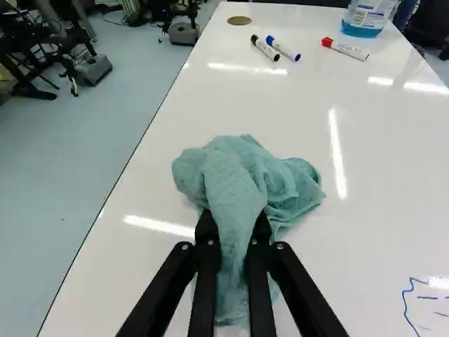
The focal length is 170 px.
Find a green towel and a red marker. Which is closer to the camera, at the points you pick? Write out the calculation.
Green towel: at (231, 177), depth: about 15.0 cm
Red marker: at (354, 52), depth: about 39.7 cm
Depths: 15.0 < 39.7
Closer to the camera: green towel
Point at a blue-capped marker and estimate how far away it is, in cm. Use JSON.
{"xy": [273, 42], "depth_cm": 42.5}
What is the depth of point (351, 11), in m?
0.44
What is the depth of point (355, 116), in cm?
29.9
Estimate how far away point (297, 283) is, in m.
0.10
